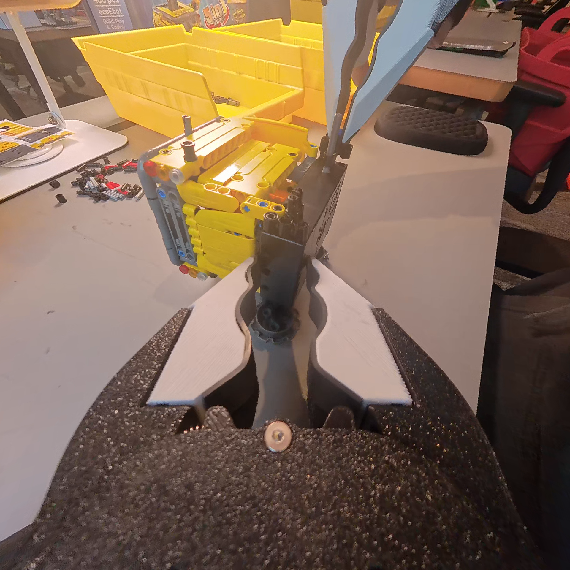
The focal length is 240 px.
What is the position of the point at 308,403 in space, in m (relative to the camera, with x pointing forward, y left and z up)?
(0.163, -0.016, -0.081)

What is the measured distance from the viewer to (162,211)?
0.15 meters

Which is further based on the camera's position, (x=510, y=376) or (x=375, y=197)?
(x=375, y=197)

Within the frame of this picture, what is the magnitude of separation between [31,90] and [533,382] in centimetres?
312.9

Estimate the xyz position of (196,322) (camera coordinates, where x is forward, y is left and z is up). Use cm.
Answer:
(8.8, 3.3, -1.4)

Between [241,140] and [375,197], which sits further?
[375,197]

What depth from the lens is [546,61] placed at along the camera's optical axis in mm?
613

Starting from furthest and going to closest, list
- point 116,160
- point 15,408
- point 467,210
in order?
point 116,160 → point 467,210 → point 15,408

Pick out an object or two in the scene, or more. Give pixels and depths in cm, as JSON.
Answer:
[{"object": "grey table", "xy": [77, 292], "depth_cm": 21.3}, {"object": "dark gear wheel", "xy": [273, 327], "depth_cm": 15.4}, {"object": "thin grey axle", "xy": [333, 138], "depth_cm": 15.9}]

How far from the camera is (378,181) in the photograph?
1.106 feet

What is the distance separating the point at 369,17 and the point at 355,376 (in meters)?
0.20

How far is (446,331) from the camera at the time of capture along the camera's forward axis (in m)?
0.20

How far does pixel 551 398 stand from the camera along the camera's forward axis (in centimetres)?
13.8

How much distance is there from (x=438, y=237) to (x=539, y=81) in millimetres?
813

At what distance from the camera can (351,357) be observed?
0.246ft

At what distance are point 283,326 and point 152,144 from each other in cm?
40.1

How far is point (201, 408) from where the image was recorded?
0.06m

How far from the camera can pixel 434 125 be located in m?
0.41
